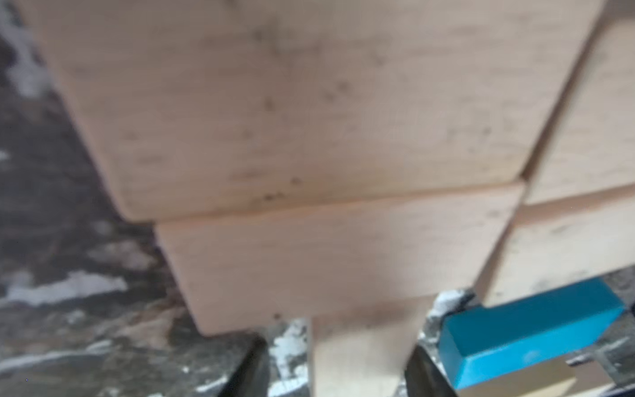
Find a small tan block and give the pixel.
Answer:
(354,360)

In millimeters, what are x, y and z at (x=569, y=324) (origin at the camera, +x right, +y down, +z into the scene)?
(85, 39, 95)

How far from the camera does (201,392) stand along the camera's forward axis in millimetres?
107

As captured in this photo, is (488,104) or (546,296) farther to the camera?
(546,296)

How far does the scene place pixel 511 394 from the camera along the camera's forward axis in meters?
0.151

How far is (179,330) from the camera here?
0.082m

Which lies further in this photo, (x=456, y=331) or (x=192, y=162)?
(x=456, y=331)

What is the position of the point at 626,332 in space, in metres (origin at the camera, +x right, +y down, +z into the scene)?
(0.178, 0.072, 0.161)

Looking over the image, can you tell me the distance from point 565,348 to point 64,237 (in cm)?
15.5

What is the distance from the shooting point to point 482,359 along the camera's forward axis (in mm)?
98

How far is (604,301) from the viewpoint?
0.318 feet

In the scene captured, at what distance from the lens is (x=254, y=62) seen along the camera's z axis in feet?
0.097

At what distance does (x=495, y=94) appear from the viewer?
35 millimetres

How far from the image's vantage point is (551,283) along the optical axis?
0.230ft

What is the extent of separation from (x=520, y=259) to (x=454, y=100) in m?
0.043

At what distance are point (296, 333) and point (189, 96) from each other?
0.262ft

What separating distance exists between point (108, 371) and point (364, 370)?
7.2 cm

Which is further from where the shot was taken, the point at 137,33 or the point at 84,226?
the point at 84,226
